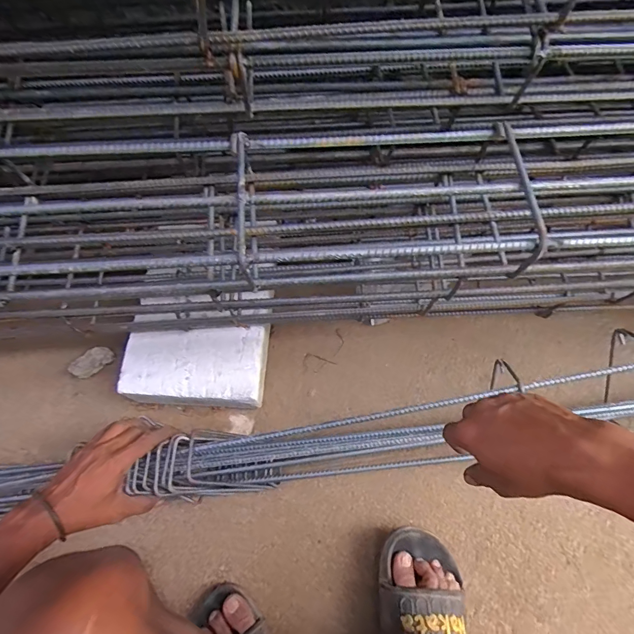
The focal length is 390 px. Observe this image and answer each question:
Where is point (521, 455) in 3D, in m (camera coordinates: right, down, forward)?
(0.144, 0.098, 0.275)

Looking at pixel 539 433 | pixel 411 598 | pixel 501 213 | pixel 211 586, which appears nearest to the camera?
pixel 539 433

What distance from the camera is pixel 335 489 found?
57.6 cm

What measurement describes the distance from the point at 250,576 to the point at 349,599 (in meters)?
0.136

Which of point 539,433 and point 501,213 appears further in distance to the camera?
point 501,213

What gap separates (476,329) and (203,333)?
1.502 feet

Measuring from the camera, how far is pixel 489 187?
13.88 inches

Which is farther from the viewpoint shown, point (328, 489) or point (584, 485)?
point (328, 489)

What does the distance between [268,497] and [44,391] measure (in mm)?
408

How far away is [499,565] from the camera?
537 mm

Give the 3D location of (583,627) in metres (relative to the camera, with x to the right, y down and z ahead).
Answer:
(0.346, 0.404, 0.509)

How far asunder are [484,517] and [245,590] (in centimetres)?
34.6

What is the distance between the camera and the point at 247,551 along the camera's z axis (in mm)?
545

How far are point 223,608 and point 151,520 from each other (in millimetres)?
156

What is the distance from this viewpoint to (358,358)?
65.7 centimetres

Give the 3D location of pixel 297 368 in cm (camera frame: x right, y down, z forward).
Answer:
(-3.1, 8.5, 64.7)

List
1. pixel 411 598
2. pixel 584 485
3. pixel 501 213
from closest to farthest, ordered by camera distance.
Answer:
pixel 584 485
pixel 501 213
pixel 411 598

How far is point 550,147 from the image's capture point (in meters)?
0.559

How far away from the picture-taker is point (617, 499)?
0.223 meters

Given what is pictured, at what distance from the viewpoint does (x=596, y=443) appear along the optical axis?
246 millimetres

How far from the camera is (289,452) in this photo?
56.4 cm

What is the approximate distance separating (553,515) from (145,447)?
0.565 metres
